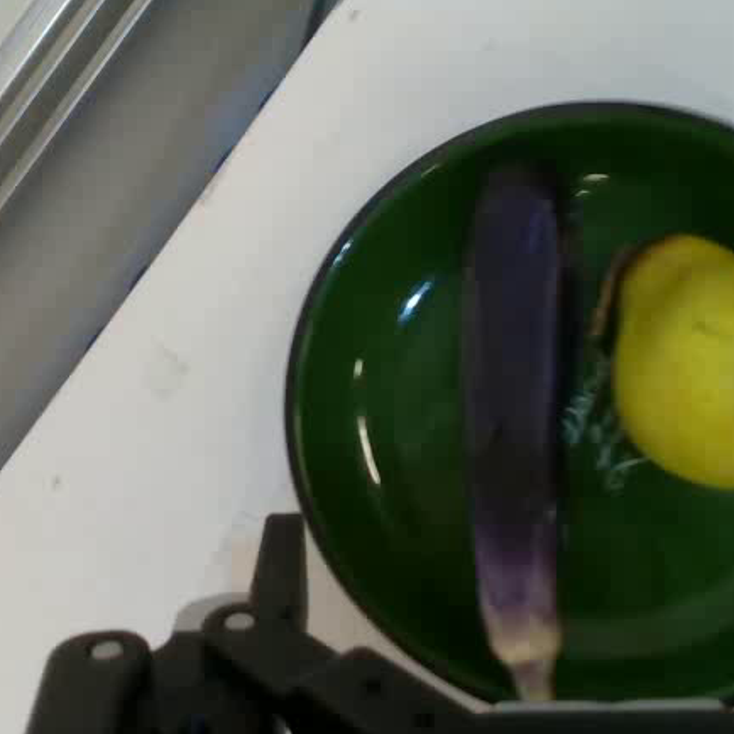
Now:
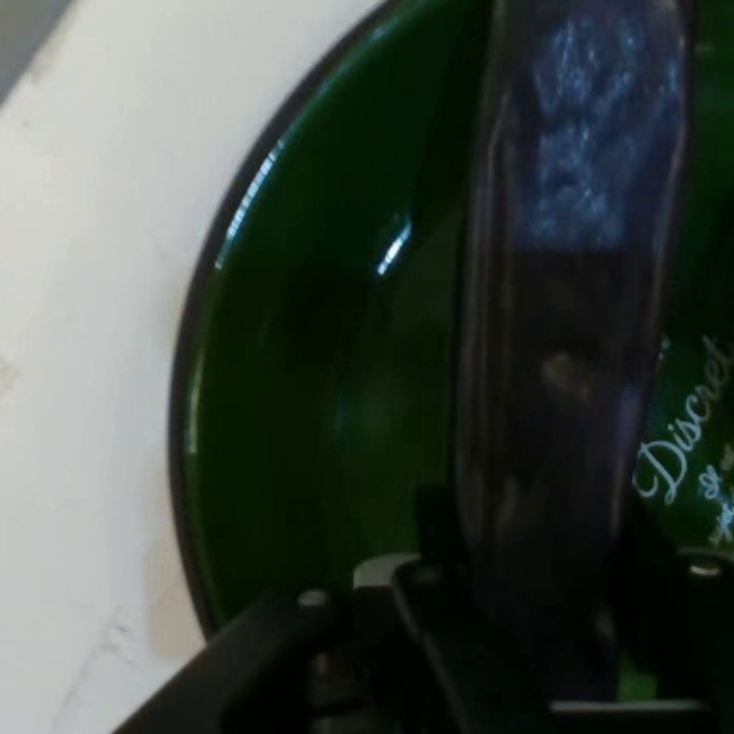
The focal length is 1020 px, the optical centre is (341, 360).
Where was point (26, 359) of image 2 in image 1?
[194, 358]
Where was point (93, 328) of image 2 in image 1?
[234, 339]
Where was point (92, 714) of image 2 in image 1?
[228, 567]
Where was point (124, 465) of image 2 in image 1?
[250, 419]
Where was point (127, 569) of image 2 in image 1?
[251, 480]
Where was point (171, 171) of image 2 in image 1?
[281, 247]
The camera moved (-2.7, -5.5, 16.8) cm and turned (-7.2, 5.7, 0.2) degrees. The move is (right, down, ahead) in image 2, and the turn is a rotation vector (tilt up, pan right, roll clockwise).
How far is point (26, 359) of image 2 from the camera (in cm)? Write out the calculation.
Match in image 1: (194, 358)
Lens distortion: small
With the camera's turn undone = (194, 358) rotated by (7.2, -5.7, -0.2) degrees = (87, 228)
Disparity in y = 228 - 359 = -131 px
Pixels from centre = 228 - 360 = -132 px
Depth = (focal length * move down - pixels from centre * move ahead) / disparity = (1020 * (-5.5) - (-132) * 16.8) / (-131) = (-5610 - (-2217.6)) / (-131) = -3392.4 / (-131) = 25.9 cm
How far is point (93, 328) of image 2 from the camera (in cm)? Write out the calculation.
Match in image 1: (234, 339)
Lens distortion: small
With the camera's turn undone = (234, 339) rotated by (7.2, -5.7, -0.2) degrees = (128, 209)
Disparity in y = 209 - 328 = -119 px
Pixels from centre = 209 - 360 = -151 px
Depth = (focal length * move down - pixels from centre * move ahead) / disparity = (1020 * (-5.5) - (-151) * 16.8) / (-119) = (-5610 - (-2536.8)) / (-119) = -3073.2 / (-119) = 25.8 cm
